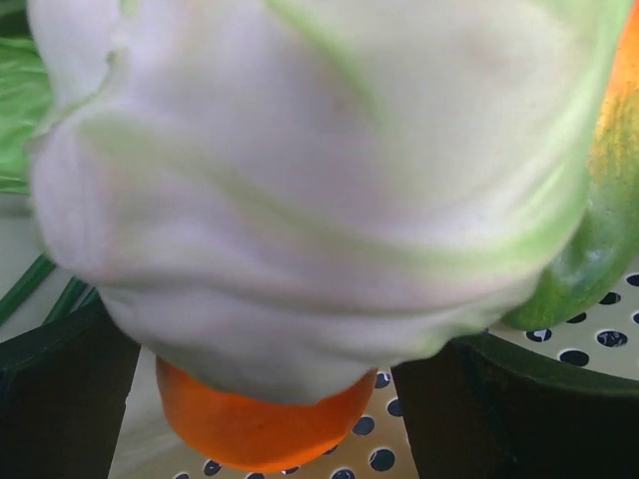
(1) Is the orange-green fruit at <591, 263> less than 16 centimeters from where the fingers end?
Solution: Yes
